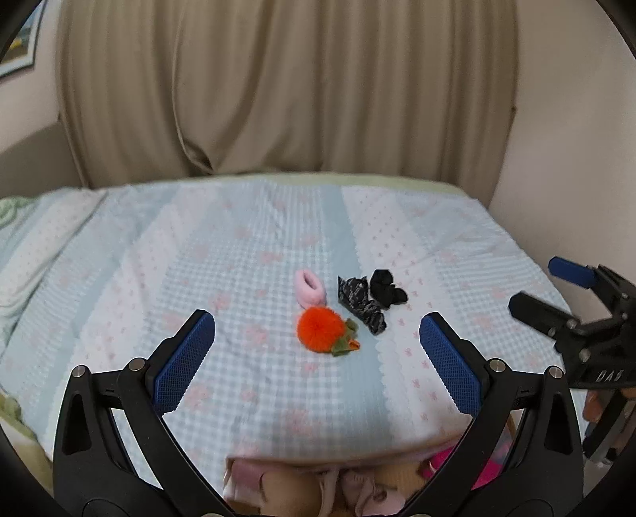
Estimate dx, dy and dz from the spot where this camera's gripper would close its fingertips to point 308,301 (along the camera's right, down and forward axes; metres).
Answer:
(-0.016, 0.062, 0.277)

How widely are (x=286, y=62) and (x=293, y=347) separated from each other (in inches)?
32.91

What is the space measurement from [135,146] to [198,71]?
0.449 m

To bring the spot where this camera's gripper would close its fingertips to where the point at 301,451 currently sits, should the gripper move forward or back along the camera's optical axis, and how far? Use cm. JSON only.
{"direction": "forward", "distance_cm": 9.8}

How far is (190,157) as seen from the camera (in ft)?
2.567

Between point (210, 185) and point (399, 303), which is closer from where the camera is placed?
point (399, 303)

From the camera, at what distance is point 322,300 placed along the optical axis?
404 mm

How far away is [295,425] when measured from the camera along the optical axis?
0.261m

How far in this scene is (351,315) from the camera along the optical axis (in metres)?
0.420

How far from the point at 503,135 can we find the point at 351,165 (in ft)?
2.300

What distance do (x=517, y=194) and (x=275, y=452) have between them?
43.67 inches

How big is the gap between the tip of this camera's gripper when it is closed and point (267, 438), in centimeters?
25.2

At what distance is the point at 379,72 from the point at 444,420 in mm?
1001

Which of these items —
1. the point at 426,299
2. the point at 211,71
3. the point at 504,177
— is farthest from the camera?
the point at 504,177

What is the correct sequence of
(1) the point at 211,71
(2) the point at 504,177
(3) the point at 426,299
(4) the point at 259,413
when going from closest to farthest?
(4) the point at 259,413
(3) the point at 426,299
(1) the point at 211,71
(2) the point at 504,177

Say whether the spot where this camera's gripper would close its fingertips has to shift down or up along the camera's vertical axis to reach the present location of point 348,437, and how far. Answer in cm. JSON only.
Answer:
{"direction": "down", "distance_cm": 21.9}

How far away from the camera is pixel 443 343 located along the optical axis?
83 mm

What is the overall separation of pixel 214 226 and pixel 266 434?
0.504 m

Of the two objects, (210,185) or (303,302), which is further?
(210,185)

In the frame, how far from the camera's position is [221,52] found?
57.7 cm

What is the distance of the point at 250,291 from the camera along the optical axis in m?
0.445

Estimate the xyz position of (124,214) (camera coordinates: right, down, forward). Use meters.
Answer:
(-0.653, -0.102, 0.635)

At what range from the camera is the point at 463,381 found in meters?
0.065

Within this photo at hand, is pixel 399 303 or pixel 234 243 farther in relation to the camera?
pixel 234 243

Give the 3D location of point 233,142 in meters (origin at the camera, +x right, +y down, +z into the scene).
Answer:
(-0.310, -0.374, 0.813)

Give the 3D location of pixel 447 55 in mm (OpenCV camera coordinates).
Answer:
(514, -748, 652)

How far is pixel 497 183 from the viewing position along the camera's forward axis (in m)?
0.857
